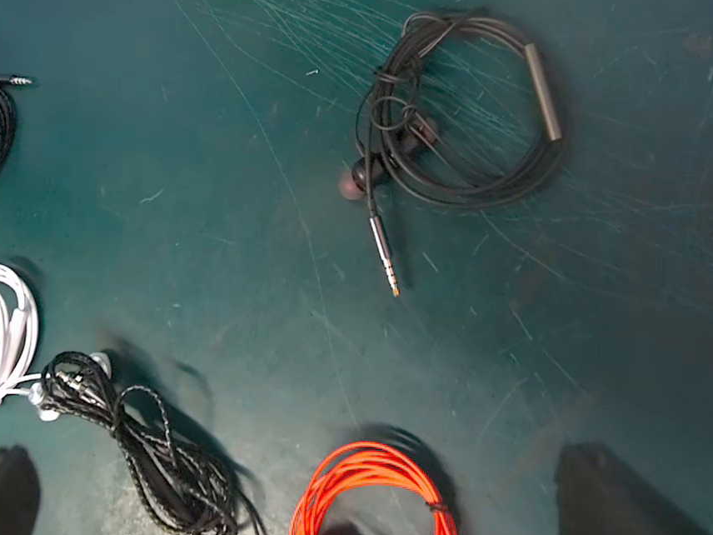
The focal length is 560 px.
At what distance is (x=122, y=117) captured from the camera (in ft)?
0.927

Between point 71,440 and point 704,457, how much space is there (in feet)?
0.821

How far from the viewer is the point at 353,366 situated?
23.8cm

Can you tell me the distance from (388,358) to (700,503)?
0.105 meters

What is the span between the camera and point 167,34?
0.931 feet

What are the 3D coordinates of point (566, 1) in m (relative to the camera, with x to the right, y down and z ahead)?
(0.088, -0.106, 0.238)

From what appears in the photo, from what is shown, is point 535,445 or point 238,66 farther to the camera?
point 238,66

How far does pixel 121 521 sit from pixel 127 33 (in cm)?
23.0

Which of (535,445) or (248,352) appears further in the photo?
(248,352)

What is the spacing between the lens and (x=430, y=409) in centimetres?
23.0

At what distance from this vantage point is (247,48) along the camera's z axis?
10.65 inches

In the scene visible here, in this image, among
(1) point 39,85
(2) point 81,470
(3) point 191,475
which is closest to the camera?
(3) point 191,475

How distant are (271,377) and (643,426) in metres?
0.135

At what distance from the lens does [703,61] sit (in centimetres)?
22.4

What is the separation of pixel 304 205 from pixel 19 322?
157mm

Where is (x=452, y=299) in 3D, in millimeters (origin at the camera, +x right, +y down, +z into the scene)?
(36, 10, 233)

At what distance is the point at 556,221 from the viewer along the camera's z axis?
228 mm

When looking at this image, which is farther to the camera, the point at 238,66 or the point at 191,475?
the point at 238,66

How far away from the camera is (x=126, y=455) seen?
0.769 feet

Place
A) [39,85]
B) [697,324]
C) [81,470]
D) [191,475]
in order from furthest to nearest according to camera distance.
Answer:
[39,85] → [81,470] → [191,475] → [697,324]

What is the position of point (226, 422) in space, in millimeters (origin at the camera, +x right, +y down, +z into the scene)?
(-57, 60, 246)

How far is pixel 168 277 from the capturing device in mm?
262

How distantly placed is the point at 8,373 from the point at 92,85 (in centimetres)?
14.8
